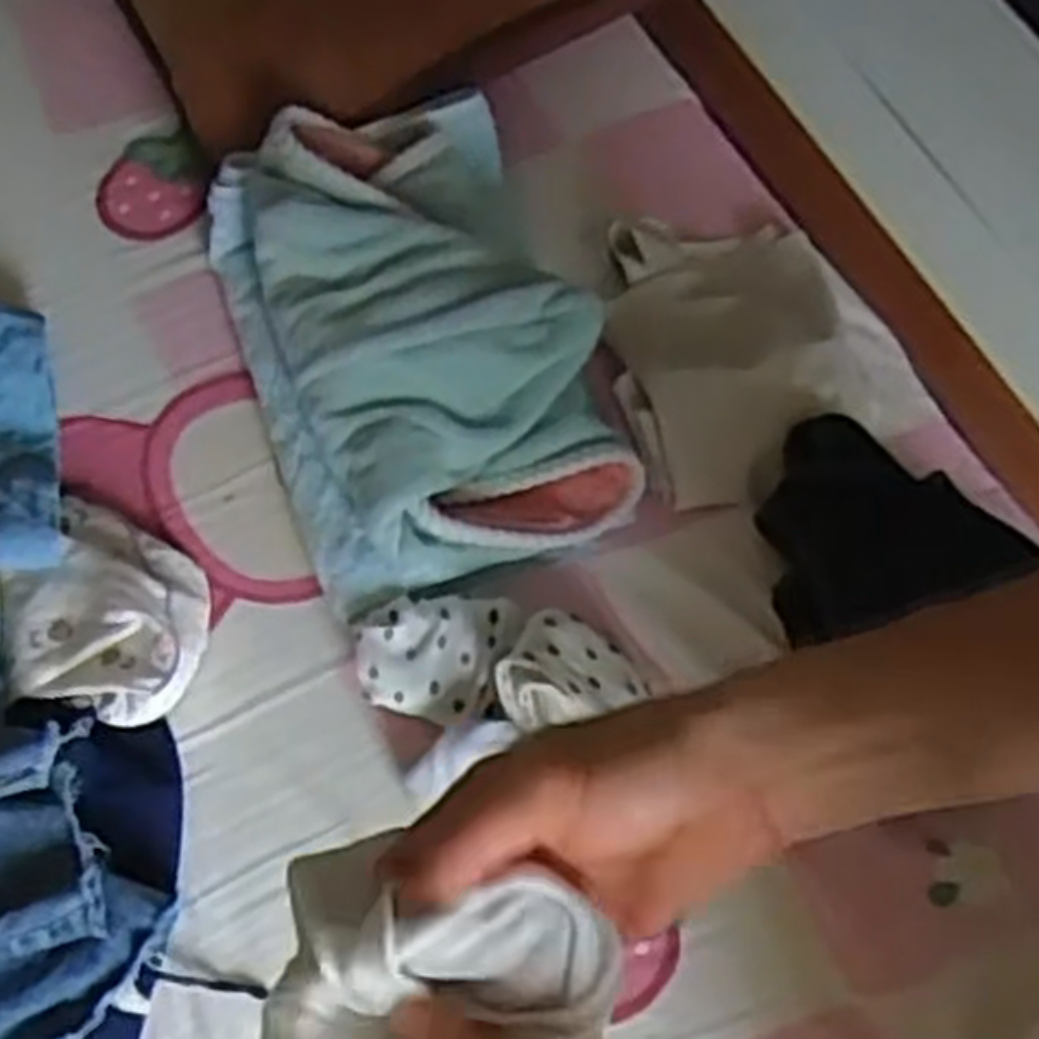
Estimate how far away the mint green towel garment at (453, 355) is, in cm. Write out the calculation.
Opposite edges: (292, 106), (447, 584)
Real size ~ 31.3 cm
Apparent size = sqrt((447 - 292)**2 + (584 - 106)**2) = 503 px
Focal length ~ 1340 px
Distance from the camera = focal length * real size / apparent size = 1340 * 31.3 / 503 = 83.4 cm
